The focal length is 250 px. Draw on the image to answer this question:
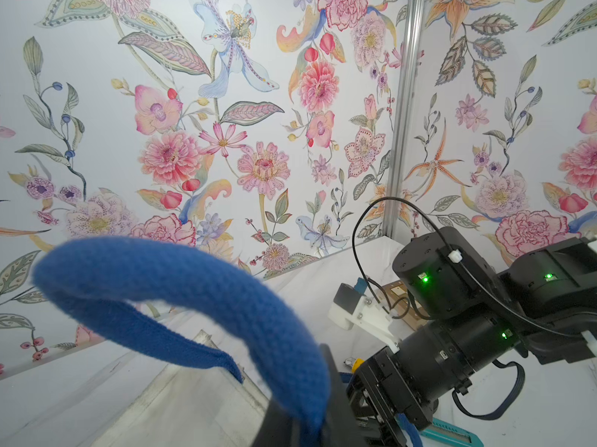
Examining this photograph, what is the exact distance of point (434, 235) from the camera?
239 mm

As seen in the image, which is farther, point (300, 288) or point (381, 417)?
point (300, 288)

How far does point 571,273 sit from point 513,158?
53.9 centimetres

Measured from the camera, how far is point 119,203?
53.6 centimetres

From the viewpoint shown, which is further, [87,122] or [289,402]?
[87,122]

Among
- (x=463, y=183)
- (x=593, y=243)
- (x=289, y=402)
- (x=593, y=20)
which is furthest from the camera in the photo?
(x=463, y=183)

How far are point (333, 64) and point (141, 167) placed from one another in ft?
1.737

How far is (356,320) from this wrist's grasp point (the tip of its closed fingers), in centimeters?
20.8

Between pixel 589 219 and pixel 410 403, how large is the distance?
604 mm

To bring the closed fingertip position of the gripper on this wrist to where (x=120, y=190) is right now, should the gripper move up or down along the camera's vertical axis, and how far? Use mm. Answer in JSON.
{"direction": "up", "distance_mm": 113}

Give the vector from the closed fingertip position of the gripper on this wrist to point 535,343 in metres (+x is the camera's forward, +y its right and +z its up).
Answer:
(0.094, 0.183, -0.040)

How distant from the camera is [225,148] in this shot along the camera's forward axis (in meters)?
0.608

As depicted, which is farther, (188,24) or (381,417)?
(188,24)

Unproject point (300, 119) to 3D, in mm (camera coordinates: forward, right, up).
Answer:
(679, 7, 267)

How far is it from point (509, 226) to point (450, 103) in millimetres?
356

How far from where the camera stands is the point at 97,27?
17.26 inches

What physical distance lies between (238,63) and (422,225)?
2.373 feet

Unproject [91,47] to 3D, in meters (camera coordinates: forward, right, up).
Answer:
(0.443, -0.355, 0.285)

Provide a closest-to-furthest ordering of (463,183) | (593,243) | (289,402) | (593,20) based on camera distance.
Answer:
1. (289,402)
2. (593,243)
3. (593,20)
4. (463,183)

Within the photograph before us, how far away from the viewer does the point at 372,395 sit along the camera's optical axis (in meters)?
0.233

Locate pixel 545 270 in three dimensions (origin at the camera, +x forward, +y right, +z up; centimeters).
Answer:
(21.1, 21.8, -3.9)

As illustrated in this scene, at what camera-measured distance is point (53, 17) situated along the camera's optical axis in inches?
16.18

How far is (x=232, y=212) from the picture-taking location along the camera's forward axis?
667 millimetres

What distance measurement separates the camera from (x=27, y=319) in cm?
51.5

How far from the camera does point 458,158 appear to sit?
706mm

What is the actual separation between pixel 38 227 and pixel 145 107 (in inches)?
11.18

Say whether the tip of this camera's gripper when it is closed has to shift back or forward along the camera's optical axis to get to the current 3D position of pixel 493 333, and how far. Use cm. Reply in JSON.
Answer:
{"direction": "forward", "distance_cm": 11.7}
